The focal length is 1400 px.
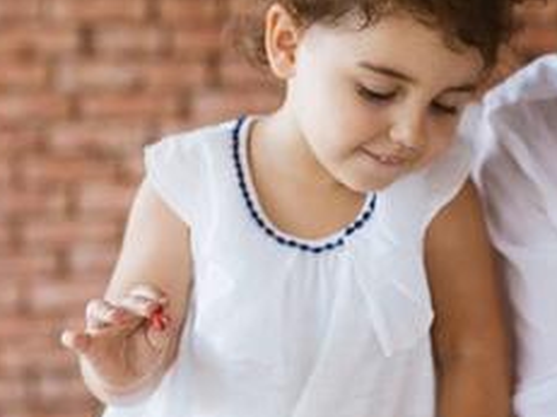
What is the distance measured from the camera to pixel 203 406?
1.61m

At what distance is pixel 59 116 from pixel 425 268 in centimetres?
297

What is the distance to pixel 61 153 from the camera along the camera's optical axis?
441 centimetres

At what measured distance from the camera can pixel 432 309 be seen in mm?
1587

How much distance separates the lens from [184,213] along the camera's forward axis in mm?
1611

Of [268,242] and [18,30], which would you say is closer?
[268,242]

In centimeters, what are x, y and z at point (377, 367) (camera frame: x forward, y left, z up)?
(159, -11, -18)

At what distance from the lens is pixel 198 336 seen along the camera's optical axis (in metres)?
1.59

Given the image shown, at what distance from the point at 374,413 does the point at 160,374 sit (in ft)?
0.81

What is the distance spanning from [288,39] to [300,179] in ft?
0.57

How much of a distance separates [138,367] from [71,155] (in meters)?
3.00

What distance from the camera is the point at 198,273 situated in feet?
5.27

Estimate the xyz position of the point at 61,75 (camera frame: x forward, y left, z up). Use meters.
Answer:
(4.41, 0.67, 0.41)

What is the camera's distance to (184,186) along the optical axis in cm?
162

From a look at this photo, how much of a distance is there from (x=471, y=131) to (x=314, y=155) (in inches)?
7.6

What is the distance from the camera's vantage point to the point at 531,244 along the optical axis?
156 centimetres

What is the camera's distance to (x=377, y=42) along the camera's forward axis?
140 centimetres

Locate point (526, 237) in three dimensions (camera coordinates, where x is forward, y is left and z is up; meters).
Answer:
(1.56, -0.28, -0.03)

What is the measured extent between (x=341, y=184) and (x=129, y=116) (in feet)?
9.31
